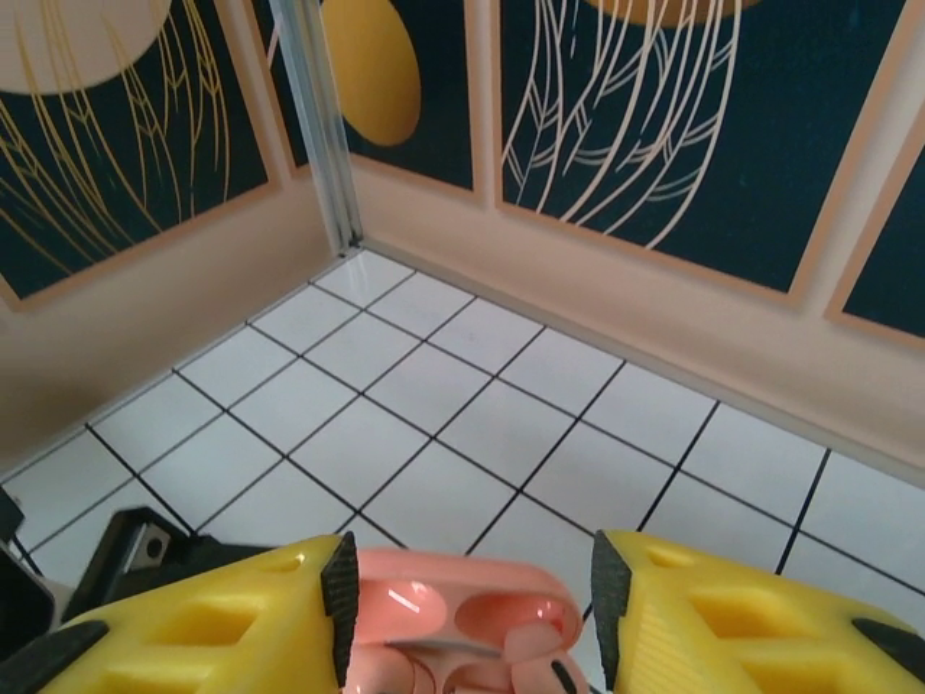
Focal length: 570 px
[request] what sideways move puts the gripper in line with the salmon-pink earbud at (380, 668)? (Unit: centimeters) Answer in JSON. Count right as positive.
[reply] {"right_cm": -2.1}
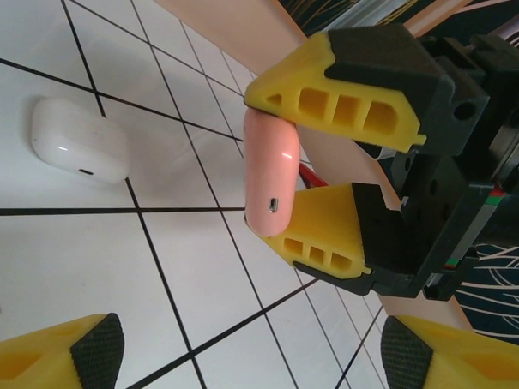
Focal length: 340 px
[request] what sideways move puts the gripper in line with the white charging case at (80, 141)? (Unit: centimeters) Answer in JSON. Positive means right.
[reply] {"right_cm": -9.7}
